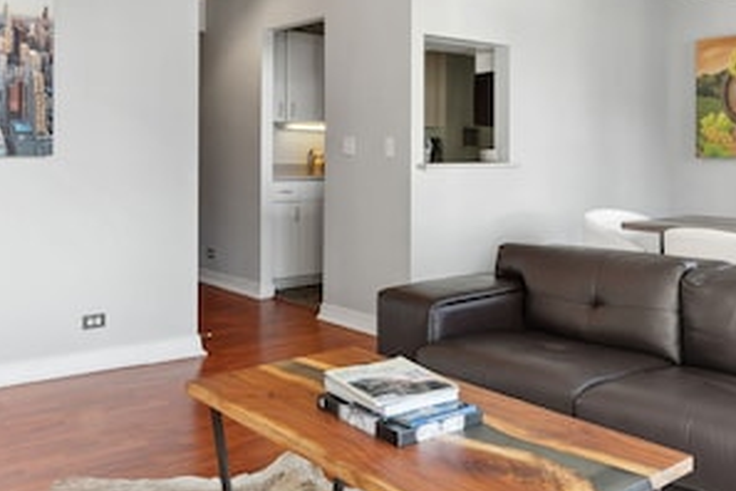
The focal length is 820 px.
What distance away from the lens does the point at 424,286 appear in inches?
137

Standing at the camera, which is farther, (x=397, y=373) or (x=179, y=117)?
(x=179, y=117)

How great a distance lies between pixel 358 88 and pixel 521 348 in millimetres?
2722

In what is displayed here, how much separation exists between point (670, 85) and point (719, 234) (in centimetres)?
351

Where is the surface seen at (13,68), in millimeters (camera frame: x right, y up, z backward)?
(-1748, 881, -3992)

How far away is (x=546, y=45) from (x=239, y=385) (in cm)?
415

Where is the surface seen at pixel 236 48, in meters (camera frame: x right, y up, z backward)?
(-1.05, 1.59, -6.42)

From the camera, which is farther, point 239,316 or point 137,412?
point 239,316

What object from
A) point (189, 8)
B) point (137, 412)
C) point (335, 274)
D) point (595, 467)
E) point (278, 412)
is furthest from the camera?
point (335, 274)

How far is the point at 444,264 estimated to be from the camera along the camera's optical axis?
5.24 m

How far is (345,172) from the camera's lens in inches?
216

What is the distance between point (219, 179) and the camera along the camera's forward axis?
6.78 metres

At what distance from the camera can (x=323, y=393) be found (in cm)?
229

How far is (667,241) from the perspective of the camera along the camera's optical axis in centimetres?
413

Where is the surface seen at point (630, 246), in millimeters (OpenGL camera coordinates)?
(1567, 3, -4870)

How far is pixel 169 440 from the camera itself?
341cm

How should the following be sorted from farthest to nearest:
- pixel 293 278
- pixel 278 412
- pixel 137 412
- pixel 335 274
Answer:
pixel 293 278 > pixel 335 274 > pixel 137 412 > pixel 278 412

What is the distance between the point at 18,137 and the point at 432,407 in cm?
289

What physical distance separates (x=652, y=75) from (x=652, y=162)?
738 millimetres

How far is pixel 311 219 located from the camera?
22.0 ft

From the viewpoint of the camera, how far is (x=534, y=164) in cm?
578

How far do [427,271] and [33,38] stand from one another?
2615 mm
